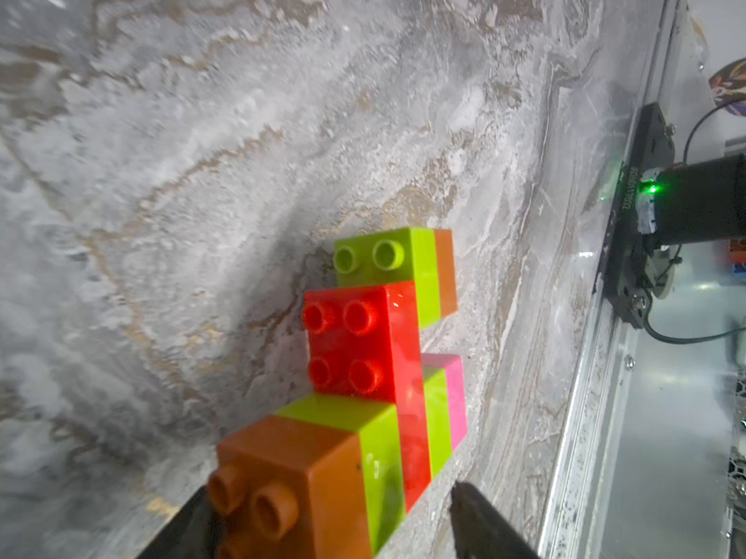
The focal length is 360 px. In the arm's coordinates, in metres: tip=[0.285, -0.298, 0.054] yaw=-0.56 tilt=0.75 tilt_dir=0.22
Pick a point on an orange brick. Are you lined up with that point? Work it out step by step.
Orange brick: pixel (306, 488)
Going straight down, the gripper lands at: (339, 505)
Error right in the image ≈ -0.019 m
Error up in the image ≈ 0.015 m
Image right, in the arm's axes = (cos(yaw), sin(yaw)) = (cos(-0.56), sin(-0.56)) = (0.847, -0.531)
Image up, in the arm's axes = (-sin(yaw), cos(yaw)) = (0.531, 0.847)
Move = error right × image right + error up × image up = -0.019 × (0.847, -0.531) + 0.015 × (0.531, 0.847) = (-0.008, 0.023) m
New position = tip + move = (0.285, -0.298) + (-0.008, 0.023) = (0.277, -0.275) m
Distance to move = √((-0.008)² + 0.023²) = 0.024 m
Lined up (within 0.02 m)? 0.024 ≥ 0.02, so no
